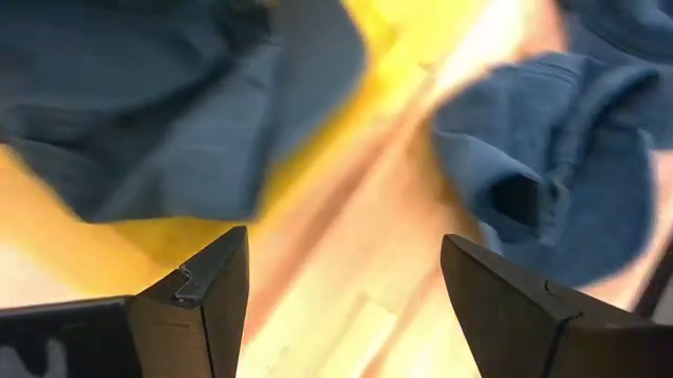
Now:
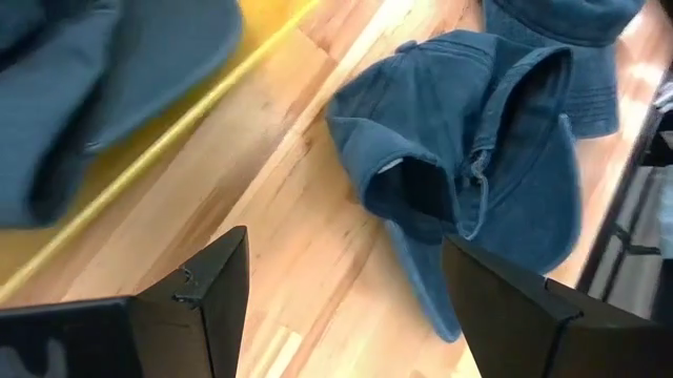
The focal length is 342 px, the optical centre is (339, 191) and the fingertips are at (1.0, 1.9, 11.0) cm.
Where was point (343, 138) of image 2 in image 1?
[449, 151]
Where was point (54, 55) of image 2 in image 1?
[237, 82]
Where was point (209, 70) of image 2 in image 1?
[345, 99]
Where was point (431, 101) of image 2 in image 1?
[520, 118]
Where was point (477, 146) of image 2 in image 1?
[558, 158]
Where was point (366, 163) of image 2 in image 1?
[476, 176]
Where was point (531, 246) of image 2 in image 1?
[603, 251]
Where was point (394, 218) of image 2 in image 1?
[488, 222]
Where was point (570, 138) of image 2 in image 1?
[649, 151]
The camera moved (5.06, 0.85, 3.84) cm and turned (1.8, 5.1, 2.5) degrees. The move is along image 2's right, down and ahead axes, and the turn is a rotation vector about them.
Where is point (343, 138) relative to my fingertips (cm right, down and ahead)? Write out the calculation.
Match in image 1: (449, 151)
Lens distortion: small
Corrected for the turn = (449, 151) rotated by (-1.8, -5.1, -2.5) degrees = (414, 159)
Shift in x = 414 - 343 = 71 px
Pixels from centre = 414 - 339 = 75 px
Depth = (focal length × move right - pixels from centre × move ahead) / shift = (342 × 5.06 - 75 × 3.84) / 71 = (1730.52 - 288) / 71 = 1442.52 / 71 = 20.3 cm
Right of the camera = (x - centre x) × depth / focal length = (343 - 339) × 20.3 / 342 = 0.2 cm
Down from the camera = (y - centre y) × depth / focal length = (138 - 191) × 20.3 / 342 = -3.1 cm
From the fingertips = (right, down, depth) - fingertips = (0.2, -3.1, 20.3) - (1.0, 1.9, 11.0) = (-0.8, -5.0, 9.3) cm
Between the fingers? no
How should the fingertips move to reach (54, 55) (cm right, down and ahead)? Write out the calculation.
Match in image 1: (237, 82)
Lens distortion: small
Corrected for the turn = (237, 82) rotated by (-1.8, -5.1, -2.5) degrees = (199, 96)
Shift in x = 199 - 54 = 145 px
Pixels from centre = 199 - 339 = -140 px
Depth = (focal length × move right - pixels from centre × move ahead) / shift = (342 × 5.06 - (-140) × 3.84) / 145 = (1730.52 - (-537.6)) / 145 = 2268.12 / 145 = 15.6 cm
Right of the camera ≈ -13.2 cm
Down from the camera ≈ -6.4 cm
From the fingertips = (right, down, depth) - fingertips = (-13.2, -6.4, 15.6) - (1.0, 1.9, 11.0) = (-14.2, -8.3, 4.6) cm
Between the fingers? no
